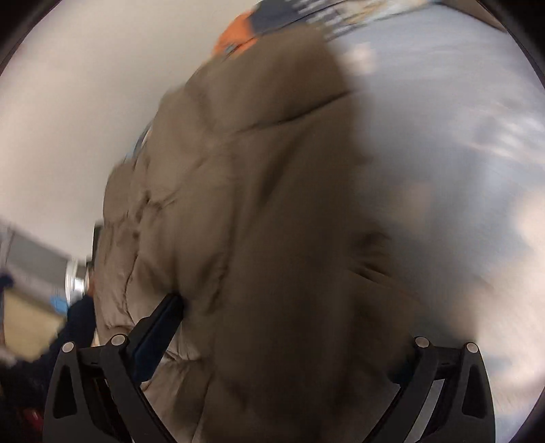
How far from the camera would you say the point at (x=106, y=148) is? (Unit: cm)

about 84.0 cm

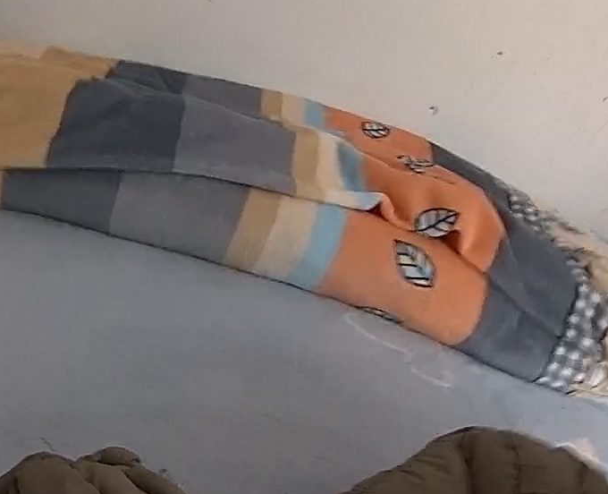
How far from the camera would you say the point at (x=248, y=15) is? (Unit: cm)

about 75.7 cm

